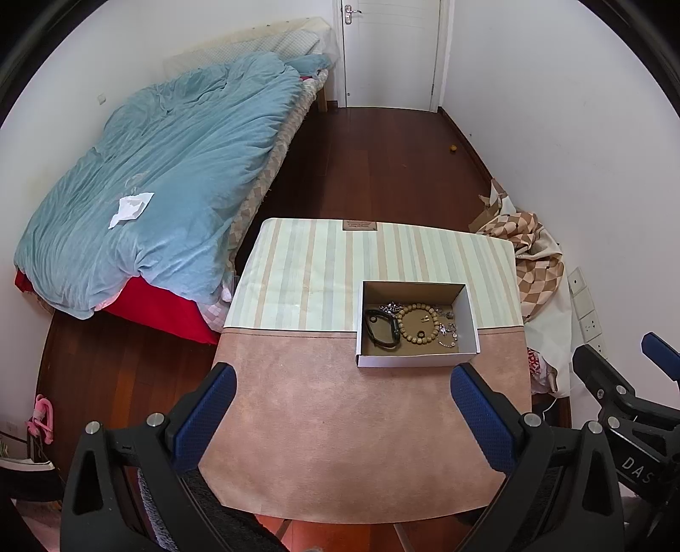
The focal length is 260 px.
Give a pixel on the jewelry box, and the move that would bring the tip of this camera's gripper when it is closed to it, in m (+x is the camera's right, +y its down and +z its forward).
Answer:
(419, 361), offset (0.114, 0.073, 0.232)

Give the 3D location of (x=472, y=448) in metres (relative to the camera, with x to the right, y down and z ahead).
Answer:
(0.209, 0.256, 0.321)

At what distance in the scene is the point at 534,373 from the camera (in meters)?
0.63

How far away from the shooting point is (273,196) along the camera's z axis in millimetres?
1308

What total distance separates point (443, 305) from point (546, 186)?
2.904ft

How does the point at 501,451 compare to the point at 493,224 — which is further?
the point at 493,224

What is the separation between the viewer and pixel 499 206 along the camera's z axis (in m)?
0.92

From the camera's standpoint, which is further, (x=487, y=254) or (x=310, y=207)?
(x=310, y=207)

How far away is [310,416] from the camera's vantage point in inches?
14.40

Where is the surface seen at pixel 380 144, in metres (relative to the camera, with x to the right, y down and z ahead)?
(0.266, -0.985, 1.583)

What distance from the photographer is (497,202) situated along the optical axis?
36.07 inches

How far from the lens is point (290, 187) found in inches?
52.95

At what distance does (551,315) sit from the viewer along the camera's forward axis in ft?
2.30

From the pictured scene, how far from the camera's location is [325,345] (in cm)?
42.6

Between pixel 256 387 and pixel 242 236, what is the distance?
1.332 ft

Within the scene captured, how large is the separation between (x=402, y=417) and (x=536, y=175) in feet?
3.79

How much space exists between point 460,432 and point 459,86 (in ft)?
7.25

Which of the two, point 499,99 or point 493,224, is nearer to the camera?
point 493,224
